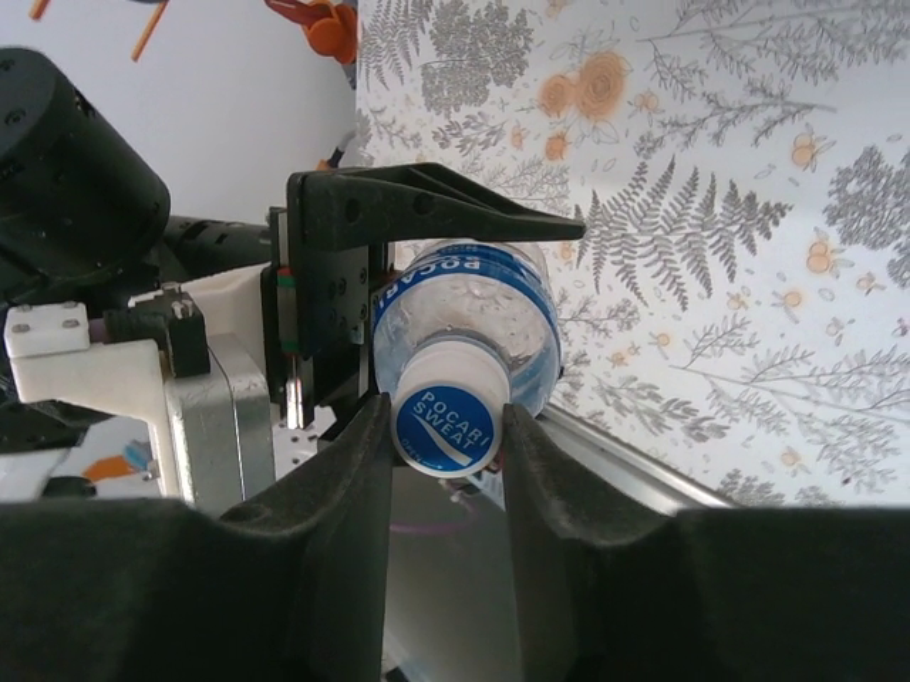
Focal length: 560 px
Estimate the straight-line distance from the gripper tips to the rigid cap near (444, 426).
10 millimeters
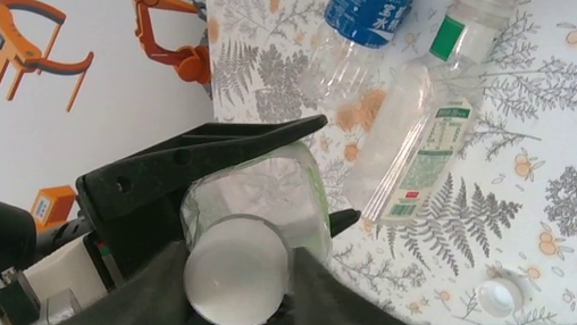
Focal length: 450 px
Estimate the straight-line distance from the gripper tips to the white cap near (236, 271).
14 millimeters
